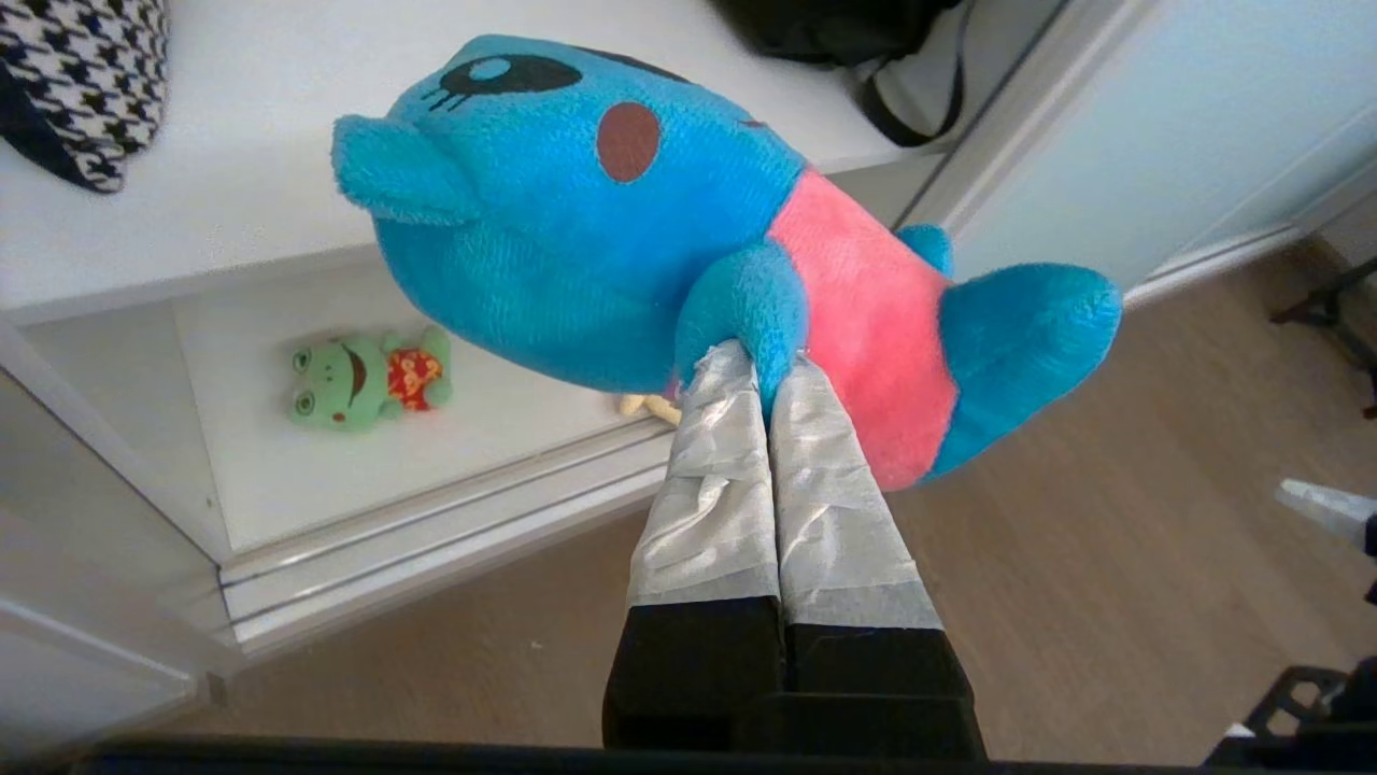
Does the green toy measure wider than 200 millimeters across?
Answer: no
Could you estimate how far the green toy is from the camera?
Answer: 832 millimeters
